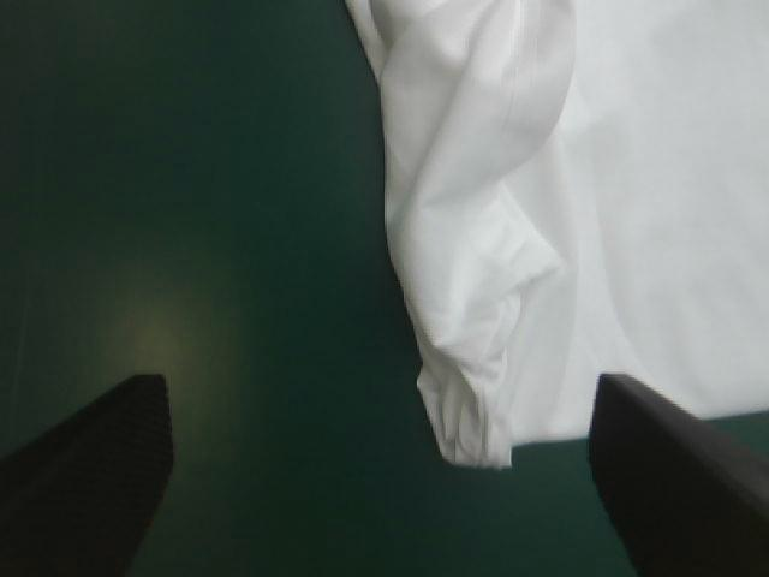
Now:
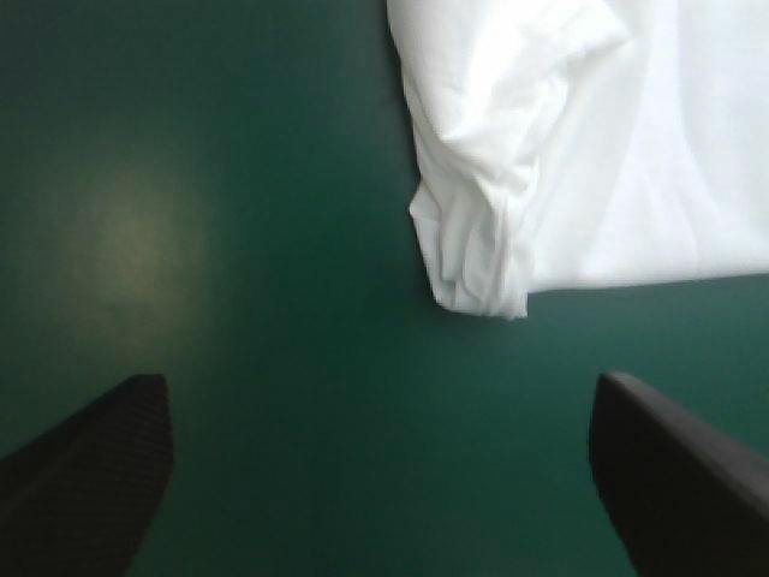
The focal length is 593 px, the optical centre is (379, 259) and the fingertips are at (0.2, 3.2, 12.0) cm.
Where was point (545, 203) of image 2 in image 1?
[514, 384]
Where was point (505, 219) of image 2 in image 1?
[484, 400]
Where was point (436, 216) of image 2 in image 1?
[437, 390]
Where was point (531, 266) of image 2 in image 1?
[509, 429]
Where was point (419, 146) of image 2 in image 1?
[420, 342]
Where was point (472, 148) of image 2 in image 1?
[456, 352]
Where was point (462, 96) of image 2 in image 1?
[445, 315]
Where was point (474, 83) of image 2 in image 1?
[453, 306]
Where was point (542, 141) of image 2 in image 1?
[505, 343]
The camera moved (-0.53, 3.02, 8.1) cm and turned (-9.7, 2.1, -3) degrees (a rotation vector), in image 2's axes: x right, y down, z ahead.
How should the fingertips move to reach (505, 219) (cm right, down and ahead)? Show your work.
In image 1: (484, 400)
Lens distortion: small
Without the rotation = (484, 400) rotated by (9.7, -2.1, 3) degrees = (455, 301)
Disparity in y = 301 - 219 = 82 px
Pixels from centre = 301 - 259 = 42 px
Depth = (focal length × move down - pixels from centre × move ahead) / disparity = (593 × 3.02 - 42 × 8.1) / 82 = (1790.86 - 340.2) / 82 = 1450.66 / 82 = 17.7 cm
Right of the camera = (x - centre x) × depth / focal length = (505 - 379) × 17.7 / 593 = 3.8 cm
Down from the camera = (y - centre y) × depth / focal length = (219 - 259) × 17.7 / 593 = -1.2 cm
Offset = (right, down, depth) - fingertips = (3.8, -1.2, 17.7) - (0.2, 3.2, 12.0) = (3.6, -4.4, 5.7) cm
Would the fingertips close on that exact spot? no
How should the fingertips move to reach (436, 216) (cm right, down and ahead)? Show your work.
In image 1: (437, 390)
Lens distortion: small
Without the rotation = (437, 390) rotated by (9.7, -2.1, 3) degrees = (410, 290)
Disparity in y = 290 - 216 = 74 px
Pixels from centre = 290 - 259 = 31 px
Depth = (focal length × move down - pixels from centre × move ahead) / disparity = (593 × 3.02 - 31 × 8.1) / 74 = (1790.86 - 251.1) / 74 = 1539.76 / 74 = 20.8 cm
Right of the camera = (x - centre x) × depth / focal length = (436 - 379) × 20.8 / 593 = 2.0 cm
Down from the camera = (y - centre y) × depth / focal length = (216 - 259) × 20.8 / 593 = -1.5 cm
Offset = (right, down, depth) - fingertips = (2.0, -1.5, 20.8) - (0.2, 3.2, 12.0) = (1.8, -4.7, 8.8) cm
Would the fingertips close on that exact spot? no
